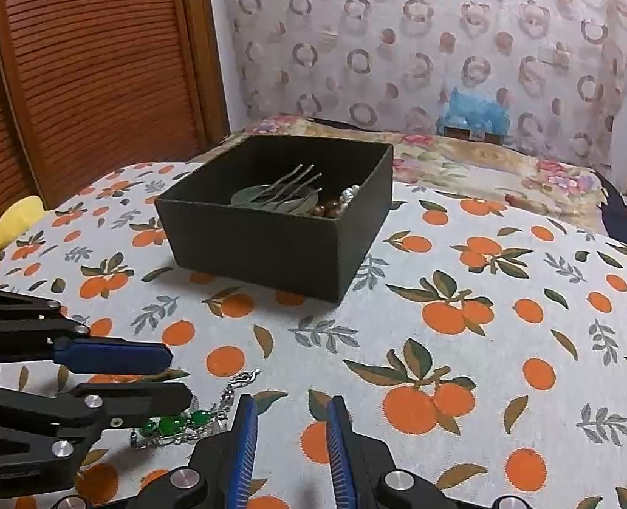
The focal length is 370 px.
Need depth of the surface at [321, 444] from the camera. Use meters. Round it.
0.15 meters

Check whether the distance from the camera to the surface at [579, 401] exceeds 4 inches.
yes

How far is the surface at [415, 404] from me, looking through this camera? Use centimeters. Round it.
16 centimeters

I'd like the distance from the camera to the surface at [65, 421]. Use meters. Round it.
0.10 meters

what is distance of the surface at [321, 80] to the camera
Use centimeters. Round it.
205 centimeters

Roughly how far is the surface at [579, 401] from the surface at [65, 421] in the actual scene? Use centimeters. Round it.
23 centimeters

